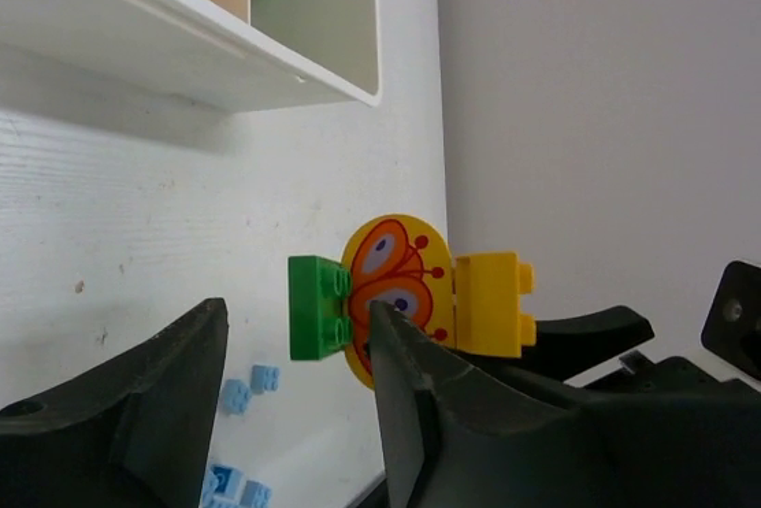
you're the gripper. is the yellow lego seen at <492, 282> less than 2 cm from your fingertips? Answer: no
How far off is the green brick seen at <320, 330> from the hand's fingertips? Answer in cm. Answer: 1.4
